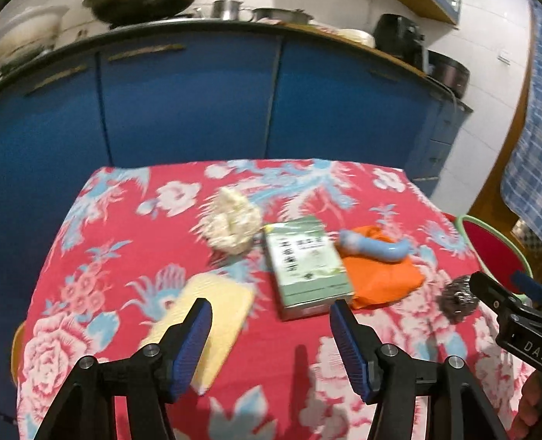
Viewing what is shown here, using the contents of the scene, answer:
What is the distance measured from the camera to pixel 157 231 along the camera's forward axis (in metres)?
0.236

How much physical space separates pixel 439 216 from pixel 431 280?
0.168 m

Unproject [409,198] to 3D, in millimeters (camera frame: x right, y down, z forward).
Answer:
(233, -40, 354)

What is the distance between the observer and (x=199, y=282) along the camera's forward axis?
17.1cm

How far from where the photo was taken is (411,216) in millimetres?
314

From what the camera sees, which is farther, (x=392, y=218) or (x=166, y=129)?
(x=166, y=129)

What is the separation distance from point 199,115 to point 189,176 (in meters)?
0.219

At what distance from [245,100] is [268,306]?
0.461 meters

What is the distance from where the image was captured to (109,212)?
9.89 inches

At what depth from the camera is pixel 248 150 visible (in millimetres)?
579

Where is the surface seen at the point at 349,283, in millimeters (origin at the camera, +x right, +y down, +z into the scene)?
(62, 49, 175)

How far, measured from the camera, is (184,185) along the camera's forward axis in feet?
1.003

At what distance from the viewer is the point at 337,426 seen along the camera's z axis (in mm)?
111

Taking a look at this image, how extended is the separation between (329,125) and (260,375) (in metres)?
0.651

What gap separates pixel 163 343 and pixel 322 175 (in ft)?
1.101

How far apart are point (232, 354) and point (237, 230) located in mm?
98

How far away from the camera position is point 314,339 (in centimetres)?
16.4

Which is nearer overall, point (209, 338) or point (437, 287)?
point (209, 338)

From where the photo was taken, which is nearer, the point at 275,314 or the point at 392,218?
the point at 275,314

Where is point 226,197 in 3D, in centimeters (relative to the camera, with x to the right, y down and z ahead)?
(-4.1, -2.1, 21.5)

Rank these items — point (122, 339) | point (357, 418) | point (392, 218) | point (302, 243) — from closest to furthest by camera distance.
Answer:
point (357, 418) → point (122, 339) → point (302, 243) → point (392, 218)

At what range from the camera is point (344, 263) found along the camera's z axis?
0.212m

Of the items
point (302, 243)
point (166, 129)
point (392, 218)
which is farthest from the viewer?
point (166, 129)
